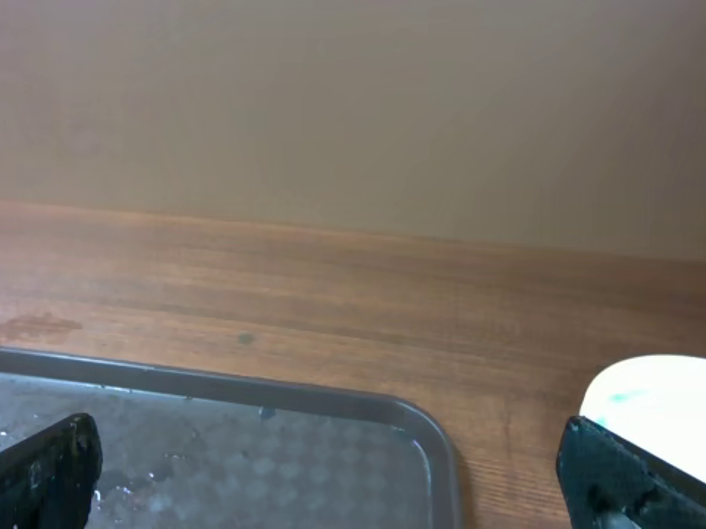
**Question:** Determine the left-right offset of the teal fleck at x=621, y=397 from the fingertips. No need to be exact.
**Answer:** right 208 millimetres

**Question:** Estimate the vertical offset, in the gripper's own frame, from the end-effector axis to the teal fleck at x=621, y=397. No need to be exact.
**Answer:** down 158 millimetres

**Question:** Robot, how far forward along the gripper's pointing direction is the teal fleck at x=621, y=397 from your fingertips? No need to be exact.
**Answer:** 199 millimetres

